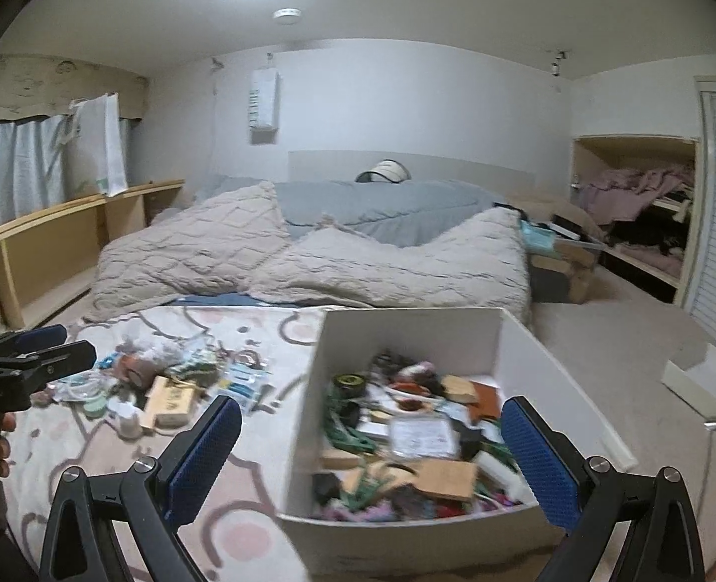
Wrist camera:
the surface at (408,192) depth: 102.1 cm.
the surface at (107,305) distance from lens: 58.3 cm.
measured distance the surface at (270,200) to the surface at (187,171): 70.8 cm.
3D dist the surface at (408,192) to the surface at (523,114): 80.0 cm.
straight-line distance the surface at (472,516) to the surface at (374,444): 16.6 cm.
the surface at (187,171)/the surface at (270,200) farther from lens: The surface at (187,171).
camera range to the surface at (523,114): 114.0 cm.
